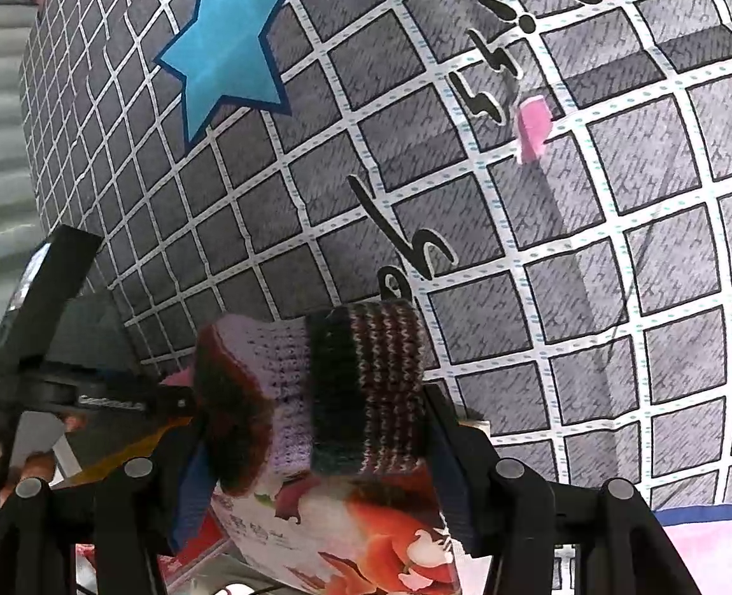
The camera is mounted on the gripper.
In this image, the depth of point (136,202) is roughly 0.249 m.
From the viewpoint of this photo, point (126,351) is 0.314 m away.
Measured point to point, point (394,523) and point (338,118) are 0.161 m apart.
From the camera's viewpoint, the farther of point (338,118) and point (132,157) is point (132,157).
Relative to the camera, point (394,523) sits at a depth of 0.122 m.
